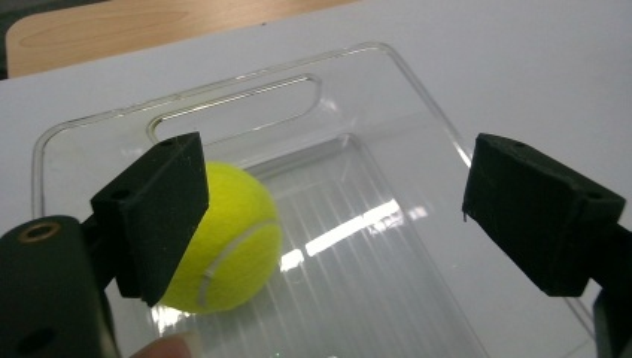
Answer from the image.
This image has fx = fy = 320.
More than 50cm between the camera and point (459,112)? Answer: Nope
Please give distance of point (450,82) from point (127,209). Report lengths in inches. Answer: 10
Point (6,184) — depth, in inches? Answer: 8
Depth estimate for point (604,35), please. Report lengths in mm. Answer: 294
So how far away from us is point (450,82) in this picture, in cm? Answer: 25
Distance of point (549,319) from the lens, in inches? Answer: 7
